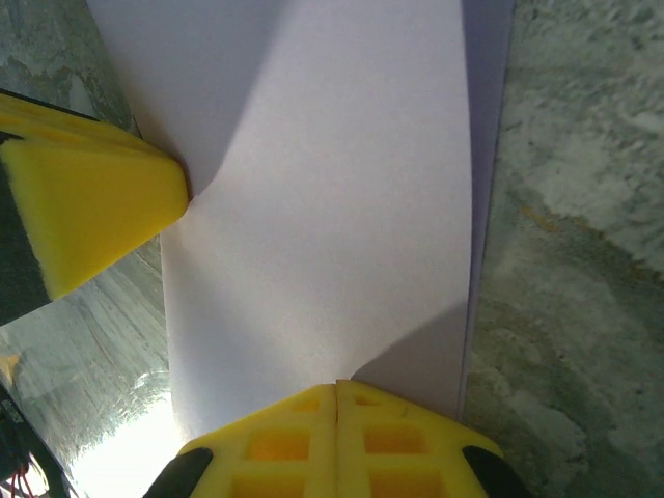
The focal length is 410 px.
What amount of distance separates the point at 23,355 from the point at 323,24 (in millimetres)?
367

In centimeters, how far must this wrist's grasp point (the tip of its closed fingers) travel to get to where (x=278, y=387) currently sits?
2.3

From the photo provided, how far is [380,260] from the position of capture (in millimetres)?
78

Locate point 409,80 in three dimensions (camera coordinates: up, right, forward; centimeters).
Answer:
(2.7, 1.2, 6.5)

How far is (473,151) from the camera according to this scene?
6.2cm

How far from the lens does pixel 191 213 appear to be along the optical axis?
11.5 cm

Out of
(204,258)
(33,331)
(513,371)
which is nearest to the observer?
(513,371)

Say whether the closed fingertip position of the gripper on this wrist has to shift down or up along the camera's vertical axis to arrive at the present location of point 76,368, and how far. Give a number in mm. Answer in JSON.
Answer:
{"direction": "down", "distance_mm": 34}

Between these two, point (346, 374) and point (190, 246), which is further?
point (190, 246)

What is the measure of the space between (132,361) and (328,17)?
6.30 inches

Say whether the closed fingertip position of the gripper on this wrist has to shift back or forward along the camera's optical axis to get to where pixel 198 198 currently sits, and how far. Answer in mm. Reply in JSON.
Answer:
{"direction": "forward", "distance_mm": 18}

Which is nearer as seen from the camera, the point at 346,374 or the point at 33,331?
the point at 346,374

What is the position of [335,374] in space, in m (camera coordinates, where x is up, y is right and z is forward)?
(-0.029, 0.001, 0.094)

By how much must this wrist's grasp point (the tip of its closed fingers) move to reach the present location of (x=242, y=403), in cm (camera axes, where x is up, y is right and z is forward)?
(-1.2, -2.9, 3.1)

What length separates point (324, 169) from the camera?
0.265ft

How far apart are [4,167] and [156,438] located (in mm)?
143

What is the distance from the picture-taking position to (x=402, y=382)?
8.2 centimetres

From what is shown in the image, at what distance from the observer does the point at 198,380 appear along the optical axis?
0.138 m

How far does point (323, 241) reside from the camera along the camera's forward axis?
0.086 m

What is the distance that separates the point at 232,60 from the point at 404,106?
44 mm

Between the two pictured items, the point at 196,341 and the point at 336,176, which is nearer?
the point at 336,176

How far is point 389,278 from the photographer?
7.8 cm

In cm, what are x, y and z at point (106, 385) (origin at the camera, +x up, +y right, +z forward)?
(-6.9, -11.6, 20.4)

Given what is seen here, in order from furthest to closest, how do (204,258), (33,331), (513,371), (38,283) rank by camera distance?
(33,331)
(204,258)
(38,283)
(513,371)

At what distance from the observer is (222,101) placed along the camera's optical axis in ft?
0.310

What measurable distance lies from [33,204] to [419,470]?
0.287ft

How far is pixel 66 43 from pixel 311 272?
12.3 centimetres
